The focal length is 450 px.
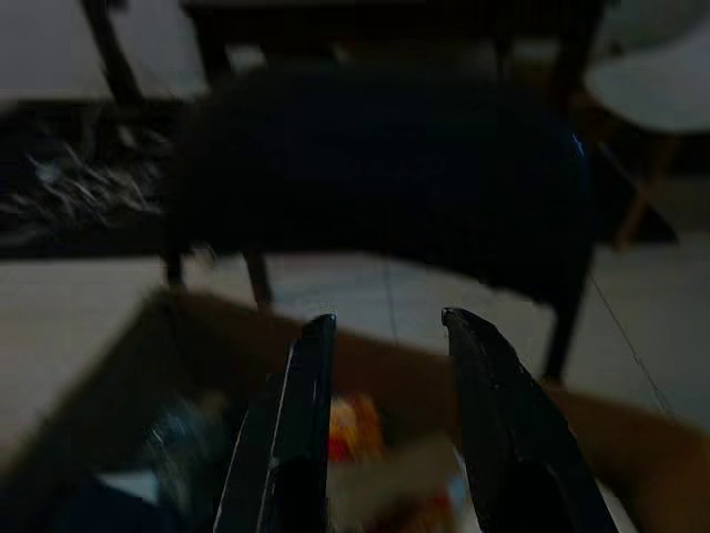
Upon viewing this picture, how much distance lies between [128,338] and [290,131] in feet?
0.756

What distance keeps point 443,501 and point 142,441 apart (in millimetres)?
282

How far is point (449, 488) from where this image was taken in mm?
353

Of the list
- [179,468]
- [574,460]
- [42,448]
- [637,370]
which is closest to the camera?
[574,460]

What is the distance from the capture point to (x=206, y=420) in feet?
1.426

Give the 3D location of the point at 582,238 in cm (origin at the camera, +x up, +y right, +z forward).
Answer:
(2.0, 19.9, 39.1)

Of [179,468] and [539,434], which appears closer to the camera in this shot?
[539,434]

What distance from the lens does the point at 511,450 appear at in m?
0.067

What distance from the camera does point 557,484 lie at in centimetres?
6.2

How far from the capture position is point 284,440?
0.069 metres

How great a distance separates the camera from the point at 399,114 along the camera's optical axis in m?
0.396

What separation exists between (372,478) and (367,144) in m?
0.272

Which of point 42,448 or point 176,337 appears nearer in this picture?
point 42,448

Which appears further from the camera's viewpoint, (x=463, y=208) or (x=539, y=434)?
(x=463, y=208)

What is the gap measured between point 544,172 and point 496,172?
0.128 feet

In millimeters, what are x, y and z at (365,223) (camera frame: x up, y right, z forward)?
(36, 11, 434)

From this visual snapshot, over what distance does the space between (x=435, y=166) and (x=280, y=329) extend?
20.0 centimetres

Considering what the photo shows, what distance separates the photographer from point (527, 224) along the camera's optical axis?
0.399 meters

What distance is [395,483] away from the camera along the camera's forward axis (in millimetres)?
315

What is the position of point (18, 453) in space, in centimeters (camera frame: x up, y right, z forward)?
(-13.0, -22.7, 30.7)

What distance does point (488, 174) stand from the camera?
395 millimetres

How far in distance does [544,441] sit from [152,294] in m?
0.402

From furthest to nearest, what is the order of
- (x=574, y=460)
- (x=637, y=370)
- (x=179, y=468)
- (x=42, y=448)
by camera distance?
1. (x=637, y=370)
2. (x=179, y=468)
3. (x=42, y=448)
4. (x=574, y=460)
